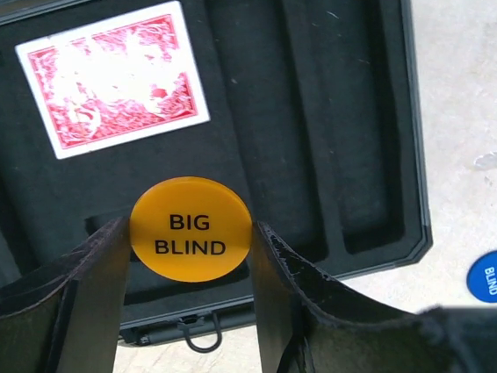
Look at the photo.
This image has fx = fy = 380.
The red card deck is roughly 91 mm across.
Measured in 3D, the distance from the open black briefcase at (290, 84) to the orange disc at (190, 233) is 129 mm.
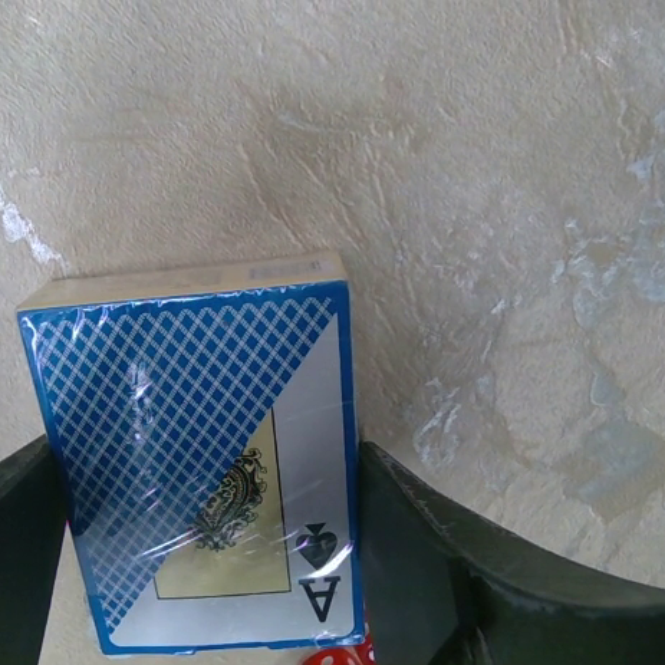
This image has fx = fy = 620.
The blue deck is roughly 61 mm across.
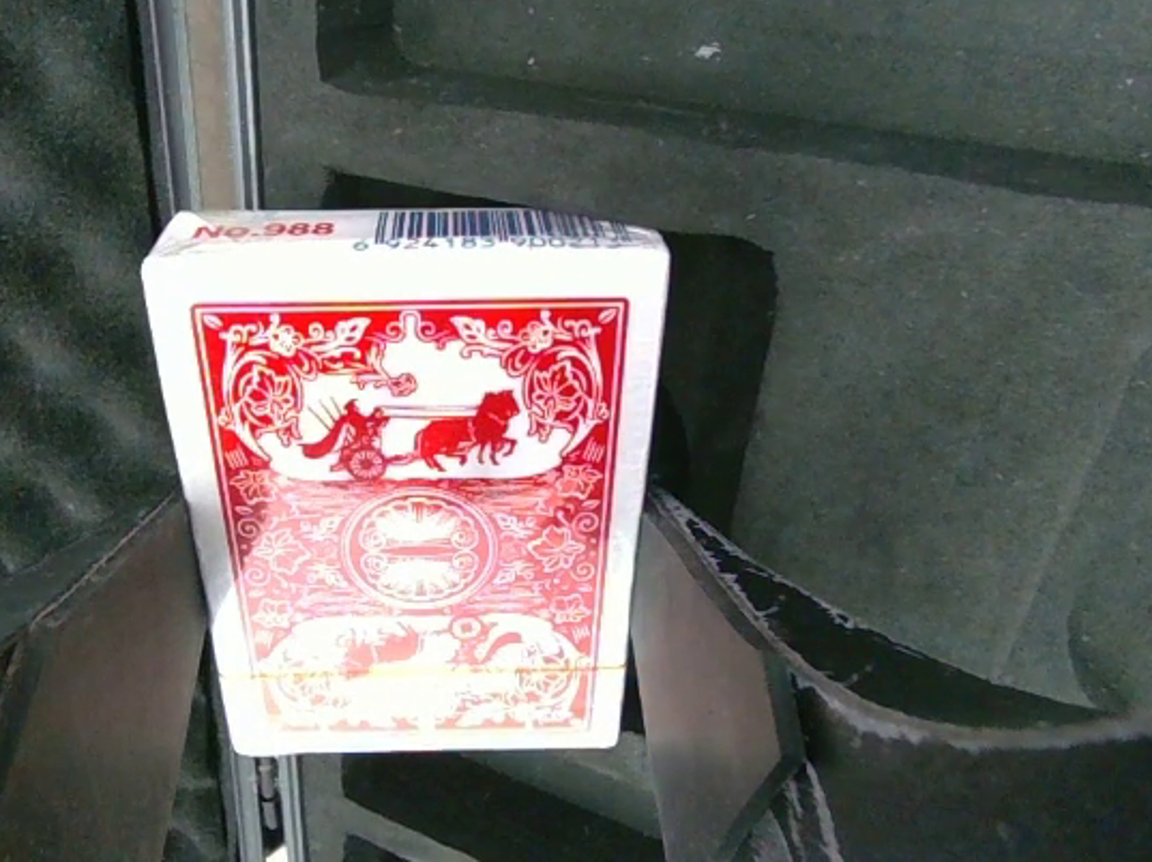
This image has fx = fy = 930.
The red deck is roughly 62 mm across.
